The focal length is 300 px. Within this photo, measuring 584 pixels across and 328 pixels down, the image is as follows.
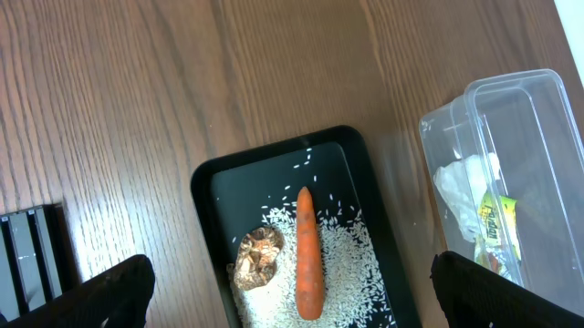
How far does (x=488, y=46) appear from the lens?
0.43 metres

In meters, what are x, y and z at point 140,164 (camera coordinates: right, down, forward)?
(-0.159, 0.000, 0.305)

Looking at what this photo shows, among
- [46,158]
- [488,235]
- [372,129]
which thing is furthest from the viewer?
[372,129]

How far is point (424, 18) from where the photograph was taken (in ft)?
1.35

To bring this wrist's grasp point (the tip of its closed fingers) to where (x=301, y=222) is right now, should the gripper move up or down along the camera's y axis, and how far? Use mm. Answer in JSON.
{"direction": "down", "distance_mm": 29}

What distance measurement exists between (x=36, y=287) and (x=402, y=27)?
49.6 centimetres

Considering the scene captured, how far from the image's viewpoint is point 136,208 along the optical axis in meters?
0.30

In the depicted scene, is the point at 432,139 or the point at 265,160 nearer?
the point at 265,160

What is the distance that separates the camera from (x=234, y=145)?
329mm

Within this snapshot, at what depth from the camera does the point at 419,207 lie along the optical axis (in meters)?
0.37

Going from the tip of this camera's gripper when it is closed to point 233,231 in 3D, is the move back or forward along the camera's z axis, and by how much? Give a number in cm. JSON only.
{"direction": "forward", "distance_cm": 22.1}

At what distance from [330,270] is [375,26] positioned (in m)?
0.31

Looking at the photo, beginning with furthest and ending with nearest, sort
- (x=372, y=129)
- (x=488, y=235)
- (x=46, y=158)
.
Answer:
(x=372, y=129) > (x=488, y=235) > (x=46, y=158)

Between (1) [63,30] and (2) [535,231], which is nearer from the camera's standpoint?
(1) [63,30]

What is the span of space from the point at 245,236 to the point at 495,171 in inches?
13.50

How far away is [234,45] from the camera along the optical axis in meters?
0.34

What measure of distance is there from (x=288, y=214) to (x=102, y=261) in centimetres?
19.1

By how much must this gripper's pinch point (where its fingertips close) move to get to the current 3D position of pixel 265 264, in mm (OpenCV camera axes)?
(-29, 69, 208)

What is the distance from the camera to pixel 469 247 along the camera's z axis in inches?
13.50

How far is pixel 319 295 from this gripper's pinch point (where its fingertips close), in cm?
23.4

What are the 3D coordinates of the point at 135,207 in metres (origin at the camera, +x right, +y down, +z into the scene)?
(-0.161, 0.044, 0.300)

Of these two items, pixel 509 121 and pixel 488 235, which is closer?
pixel 488 235

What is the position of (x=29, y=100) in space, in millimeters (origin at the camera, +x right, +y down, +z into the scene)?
(-261, -63, 289)

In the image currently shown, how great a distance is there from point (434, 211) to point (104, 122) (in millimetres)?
396

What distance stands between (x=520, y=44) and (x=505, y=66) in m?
0.05

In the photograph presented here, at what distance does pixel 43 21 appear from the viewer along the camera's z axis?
0.983 feet

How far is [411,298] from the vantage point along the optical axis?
32.2 cm
